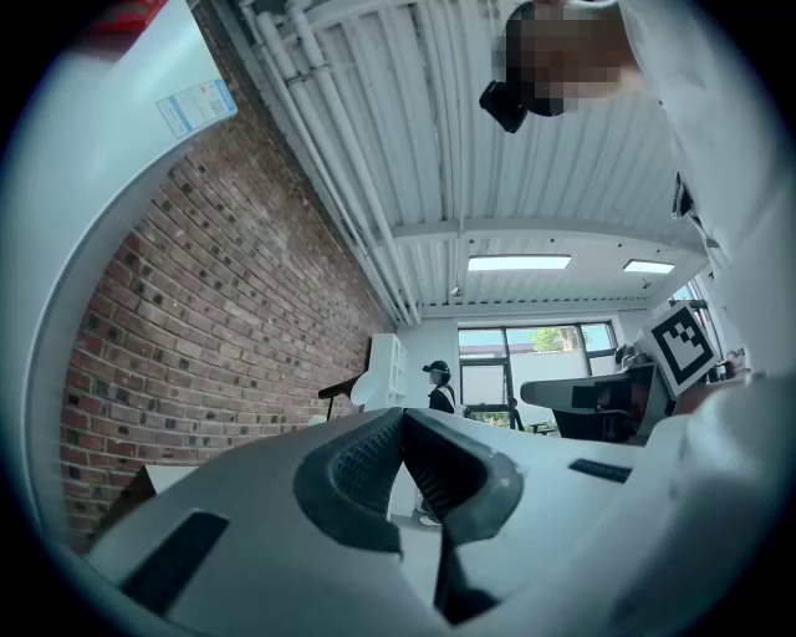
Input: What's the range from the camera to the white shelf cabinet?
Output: About 2081 millimeters
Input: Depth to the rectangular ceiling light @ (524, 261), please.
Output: About 1742 millimeters
